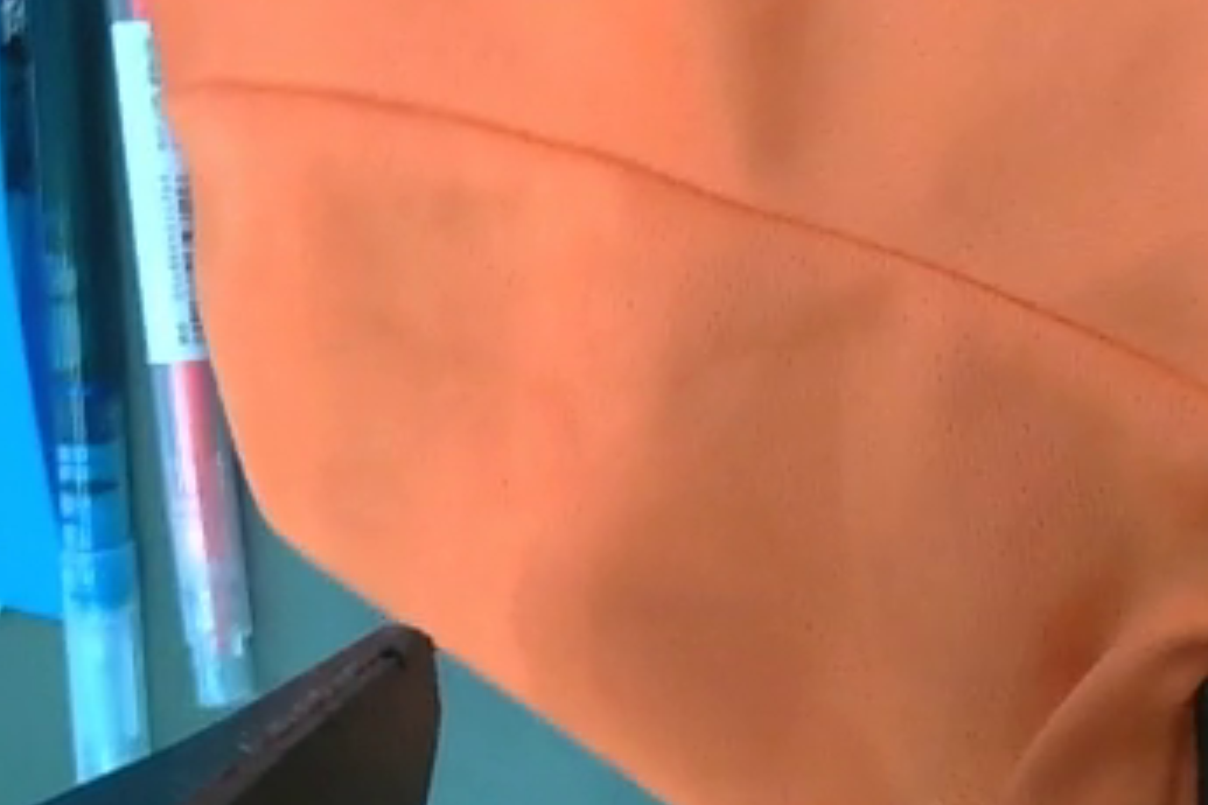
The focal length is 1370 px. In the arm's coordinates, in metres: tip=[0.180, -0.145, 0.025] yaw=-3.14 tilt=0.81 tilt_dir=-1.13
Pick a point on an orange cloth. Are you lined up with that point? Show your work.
Orange cloth: at (947, 197)
Going straight down, the gripper lands at: (776, 657)
Error right in the picture ≈ 0.018 m
Error up in the picture ≈ 0.049 m
Picture right, in the arm's axes = (cos(yaw), sin(yaw)) = (cos(-3.14), sin(-3.14)) = (-1.000, -0.002)
Picture up, in the arm's axes = (-sin(yaw), cos(yaw)) = (0.002, -1.000)
Move = error right × picture right + error up × picture up = 0.018 × (-1.000, -0.002) + 0.049 × (0.002, -1.000) = (-0.018, -0.049) m
Target = tip + move = (0.180, -0.145) + (-0.018, -0.049) = (0.162, -0.194) m
Distance to move = √((-0.018)² + (-0.049)²) = 0.052 m
Lined up (within 0.02 m)? 0.052 ≥ 0.02, so no
